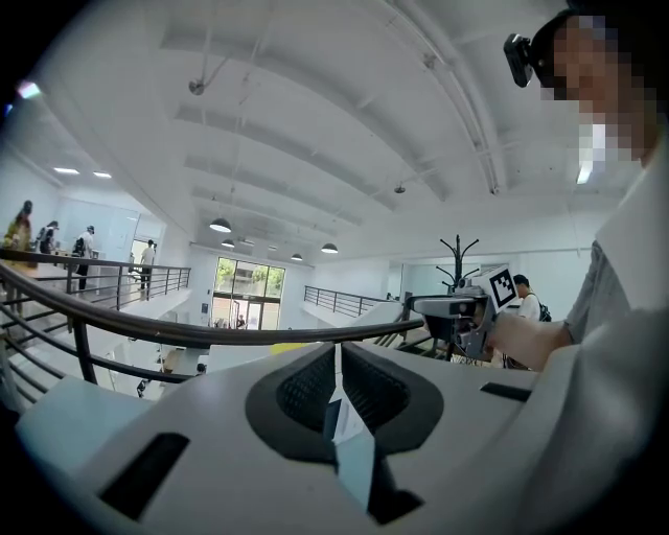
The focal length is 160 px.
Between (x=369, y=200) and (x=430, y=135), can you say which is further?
(x=369, y=200)

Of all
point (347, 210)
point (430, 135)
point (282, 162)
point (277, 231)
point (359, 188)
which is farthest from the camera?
point (277, 231)

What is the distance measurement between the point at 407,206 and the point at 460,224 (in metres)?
1.594

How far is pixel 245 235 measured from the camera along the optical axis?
20.374 feet

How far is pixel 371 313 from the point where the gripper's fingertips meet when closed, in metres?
3.321

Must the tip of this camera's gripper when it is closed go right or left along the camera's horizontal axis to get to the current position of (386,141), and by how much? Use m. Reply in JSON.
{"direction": "right", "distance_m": 0.769}

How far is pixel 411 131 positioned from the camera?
1.893 m

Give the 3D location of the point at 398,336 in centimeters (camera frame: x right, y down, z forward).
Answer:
(159.5, 184.7, 368.9)

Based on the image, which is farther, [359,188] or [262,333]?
[359,188]

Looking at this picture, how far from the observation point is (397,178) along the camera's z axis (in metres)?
3.182

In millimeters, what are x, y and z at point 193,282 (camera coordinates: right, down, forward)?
(-6323, 782, 5590)

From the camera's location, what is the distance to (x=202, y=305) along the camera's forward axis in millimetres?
5776

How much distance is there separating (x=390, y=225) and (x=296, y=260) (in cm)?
439.1

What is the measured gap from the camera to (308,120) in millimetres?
2028

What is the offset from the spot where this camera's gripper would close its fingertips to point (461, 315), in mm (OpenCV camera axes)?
(188, 25, 94)

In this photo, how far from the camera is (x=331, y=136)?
7.678 ft

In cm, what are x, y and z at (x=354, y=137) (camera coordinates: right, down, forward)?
(31.9, -222.2, 229.4)

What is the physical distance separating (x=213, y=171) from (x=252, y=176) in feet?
3.296

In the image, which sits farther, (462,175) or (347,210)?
(347,210)

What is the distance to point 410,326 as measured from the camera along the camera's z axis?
1207mm

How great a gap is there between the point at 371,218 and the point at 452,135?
3662 millimetres

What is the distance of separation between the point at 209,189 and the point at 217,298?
4793 millimetres

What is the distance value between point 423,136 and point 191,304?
9.434 m

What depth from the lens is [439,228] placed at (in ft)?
12.054

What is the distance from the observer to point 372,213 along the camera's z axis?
5.099 meters

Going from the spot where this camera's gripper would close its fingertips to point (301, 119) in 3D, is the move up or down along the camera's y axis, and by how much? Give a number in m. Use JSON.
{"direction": "up", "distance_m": 2.439}

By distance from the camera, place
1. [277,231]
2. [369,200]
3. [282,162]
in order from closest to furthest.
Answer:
[282,162] → [369,200] → [277,231]
